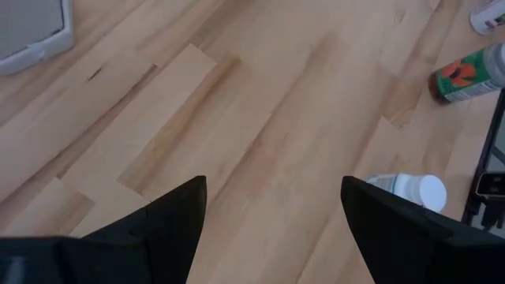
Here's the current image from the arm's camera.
Q: Compared to the green-and-orange labelled bottle seen at (472, 77), is the white bottle seen at (420, 188) down or up on screen?
A: down
Q: Is the claw currently positioned right of the white bottle seen at (420, 188)?
A: no
Q: gripper close to the green-and-orange labelled bottle seen at (472, 77): should it move right or left to back off?
A: left
